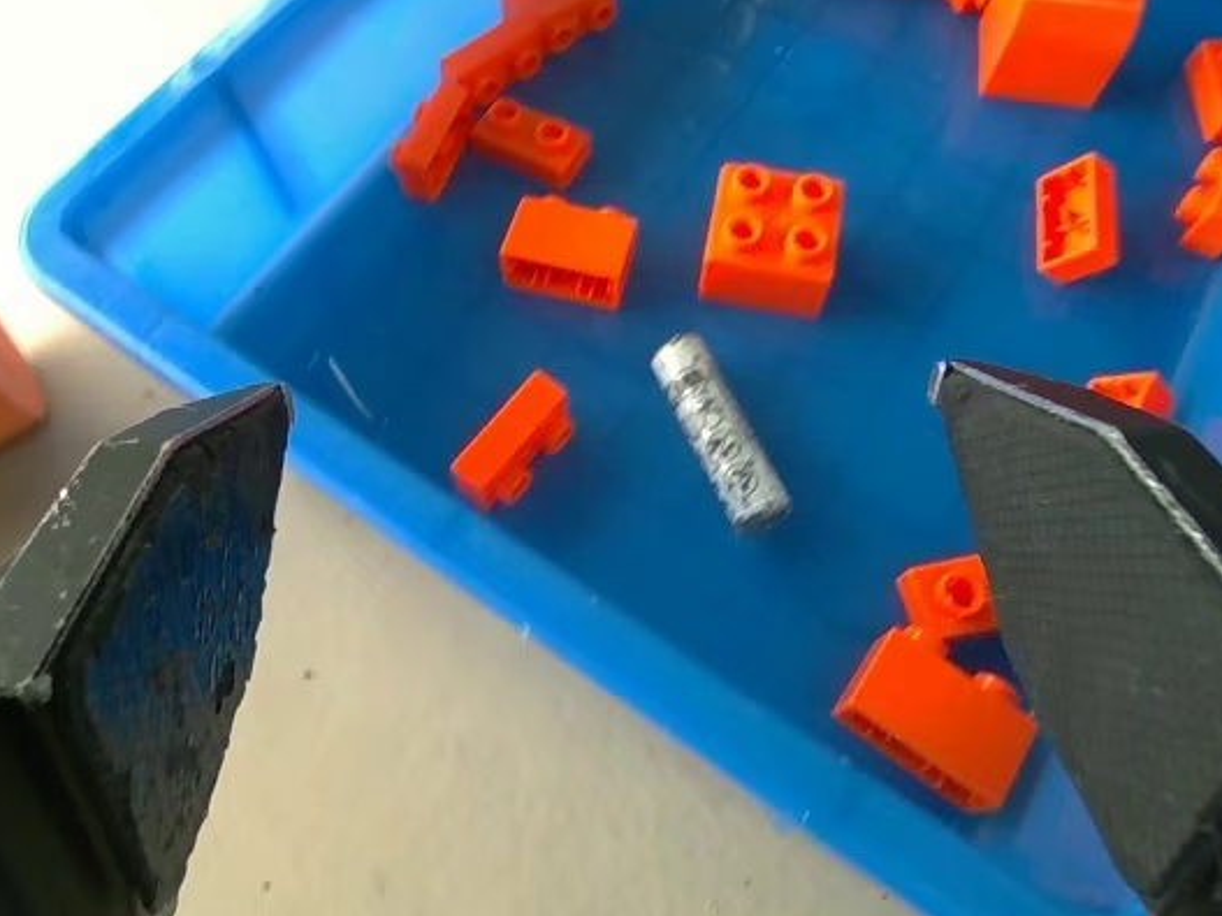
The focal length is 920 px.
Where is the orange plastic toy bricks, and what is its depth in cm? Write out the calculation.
Position in the image: (770, 237)
Edges: (761, 310), (786, 171)
Size in pixels = √((786 - 761)² + (310 - 171)²) = 141 px
Physical size ≈ 3.5 cm
Distance from the camera = focal length × physical size / size in pixels = 920 × 3.5 / 141 = 22.8 cm
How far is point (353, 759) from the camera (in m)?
0.189
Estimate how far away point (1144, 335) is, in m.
0.213
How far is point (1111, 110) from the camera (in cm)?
24.5
